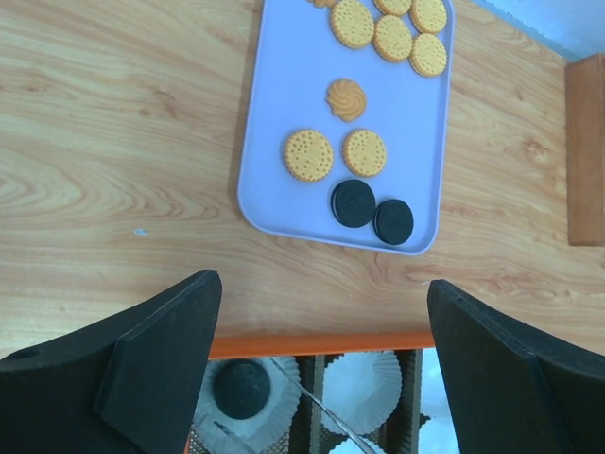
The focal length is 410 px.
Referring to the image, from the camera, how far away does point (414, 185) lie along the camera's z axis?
435mm

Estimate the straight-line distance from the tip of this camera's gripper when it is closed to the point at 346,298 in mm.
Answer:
256

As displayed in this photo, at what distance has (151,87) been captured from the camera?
0.332 metres

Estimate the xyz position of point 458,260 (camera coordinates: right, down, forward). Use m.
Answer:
(0.181, 0.039, 0.461)

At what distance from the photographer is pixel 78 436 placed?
68 millimetres

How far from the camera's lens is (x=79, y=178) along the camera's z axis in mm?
308

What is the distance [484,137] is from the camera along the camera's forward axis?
0.489 m

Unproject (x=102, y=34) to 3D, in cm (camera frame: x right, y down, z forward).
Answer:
(-15.3, -14.7, 31.9)

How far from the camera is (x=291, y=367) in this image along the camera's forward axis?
349mm

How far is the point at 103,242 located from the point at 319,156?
193mm

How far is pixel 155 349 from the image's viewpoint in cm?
9.6

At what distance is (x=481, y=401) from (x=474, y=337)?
0.015 m

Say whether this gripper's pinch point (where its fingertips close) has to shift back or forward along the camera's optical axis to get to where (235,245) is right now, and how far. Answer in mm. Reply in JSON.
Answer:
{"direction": "forward", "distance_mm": 205}

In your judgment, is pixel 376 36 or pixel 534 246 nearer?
pixel 376 36

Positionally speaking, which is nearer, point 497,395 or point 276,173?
point 497,395

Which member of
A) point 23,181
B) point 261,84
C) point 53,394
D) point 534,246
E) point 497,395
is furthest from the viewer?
point 534,246

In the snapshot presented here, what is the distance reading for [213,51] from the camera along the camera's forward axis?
1.162 feet

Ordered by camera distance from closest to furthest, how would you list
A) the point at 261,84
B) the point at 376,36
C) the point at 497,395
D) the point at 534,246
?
the point at 497,395
the point at 261,84
the point at 376,36
the point at 534,246

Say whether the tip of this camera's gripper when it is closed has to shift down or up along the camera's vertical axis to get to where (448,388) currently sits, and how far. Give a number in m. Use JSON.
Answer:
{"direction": "down", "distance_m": 0.028}

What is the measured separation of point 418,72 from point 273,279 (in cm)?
27.6

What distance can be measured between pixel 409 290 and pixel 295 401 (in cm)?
16.9

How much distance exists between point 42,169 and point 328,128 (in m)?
0.239

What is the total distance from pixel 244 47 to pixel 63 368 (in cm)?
35.3

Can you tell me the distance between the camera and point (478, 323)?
0.096m

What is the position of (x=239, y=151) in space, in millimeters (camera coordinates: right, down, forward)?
(-54, -65, 360)

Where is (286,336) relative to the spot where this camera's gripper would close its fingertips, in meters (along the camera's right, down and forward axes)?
(-0.020, 0.077, 0.212)

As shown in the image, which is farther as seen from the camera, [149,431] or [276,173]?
[276,173]
